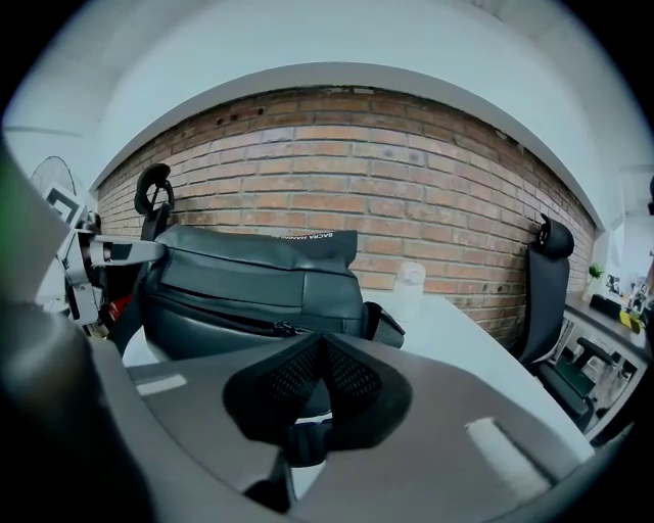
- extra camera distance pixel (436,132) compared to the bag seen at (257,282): 21.8 centimetres
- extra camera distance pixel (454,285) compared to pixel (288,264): 30.5 centimetres
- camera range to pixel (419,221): 42.7 centimetres
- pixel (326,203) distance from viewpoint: 45.1 centimetres
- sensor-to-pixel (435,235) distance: 42.8 centimetres
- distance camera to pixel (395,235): 44.5 centimetres
